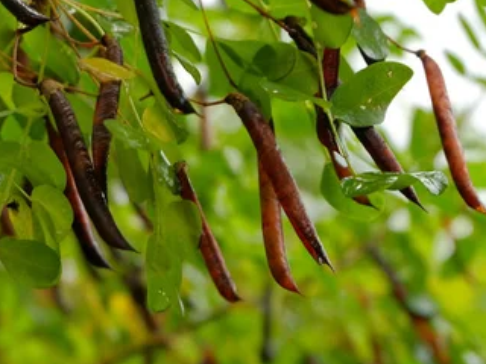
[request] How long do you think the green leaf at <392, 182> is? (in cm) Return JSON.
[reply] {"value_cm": 2.3}
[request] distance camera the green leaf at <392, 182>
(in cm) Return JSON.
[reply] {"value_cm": 35.5}
